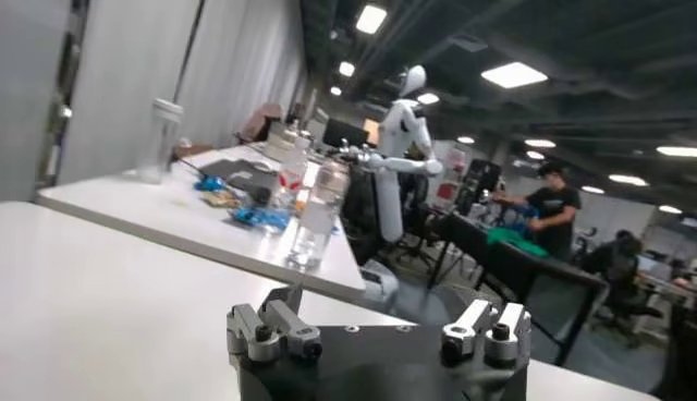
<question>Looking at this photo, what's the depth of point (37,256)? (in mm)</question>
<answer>419 mm</answer>
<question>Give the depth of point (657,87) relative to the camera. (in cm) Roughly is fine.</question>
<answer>555 cm</answer>
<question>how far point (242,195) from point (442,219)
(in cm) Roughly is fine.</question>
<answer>256 cm</answer>
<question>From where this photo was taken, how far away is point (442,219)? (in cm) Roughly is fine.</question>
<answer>331 cm</answer>
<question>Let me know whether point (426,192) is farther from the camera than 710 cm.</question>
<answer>no</answer>
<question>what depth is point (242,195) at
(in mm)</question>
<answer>1030 mm</answer>
